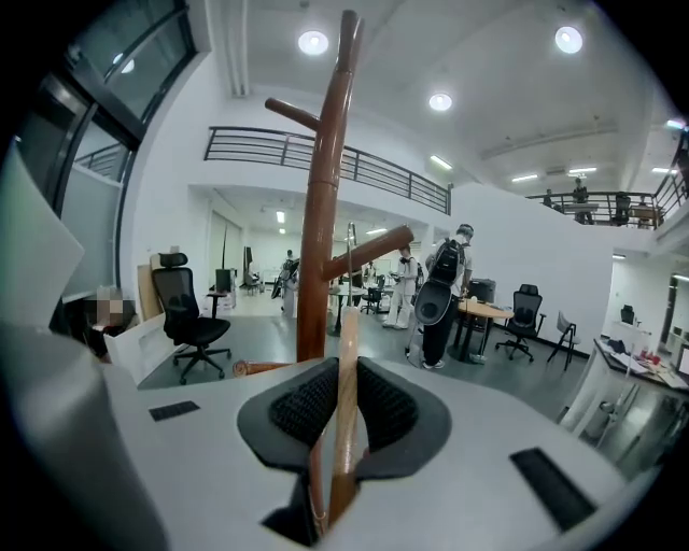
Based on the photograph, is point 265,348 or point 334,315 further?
point 334,315

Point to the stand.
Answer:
(321, 227)

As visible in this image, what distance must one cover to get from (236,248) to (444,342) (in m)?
7.126

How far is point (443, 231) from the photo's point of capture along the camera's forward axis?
4.813m

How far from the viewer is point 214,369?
4.466ft

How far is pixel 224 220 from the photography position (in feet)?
14.646

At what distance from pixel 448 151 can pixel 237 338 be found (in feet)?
26.203

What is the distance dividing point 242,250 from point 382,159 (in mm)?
5847

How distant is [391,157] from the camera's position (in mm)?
3953

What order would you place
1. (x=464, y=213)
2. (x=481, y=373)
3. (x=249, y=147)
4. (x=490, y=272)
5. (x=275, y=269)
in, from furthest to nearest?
(x=275, y=269) > (x=464, y=213) > (x=490, y=272) > (x=249, y=147) > (x=481, y=373)

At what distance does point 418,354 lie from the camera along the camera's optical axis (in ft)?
7.411

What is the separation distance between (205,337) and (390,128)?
6268 millimetres

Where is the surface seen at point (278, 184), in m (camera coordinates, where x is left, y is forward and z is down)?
(1.362, 2.764, -1.796)

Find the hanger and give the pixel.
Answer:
(348, 377)

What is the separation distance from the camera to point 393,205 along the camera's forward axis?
151.60 inches

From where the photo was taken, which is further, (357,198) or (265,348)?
(357,198)

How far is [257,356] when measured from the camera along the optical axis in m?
1.818

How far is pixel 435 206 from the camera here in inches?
181.98

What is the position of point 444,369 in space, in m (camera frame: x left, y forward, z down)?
(-1.269, 1.811, 1.234)
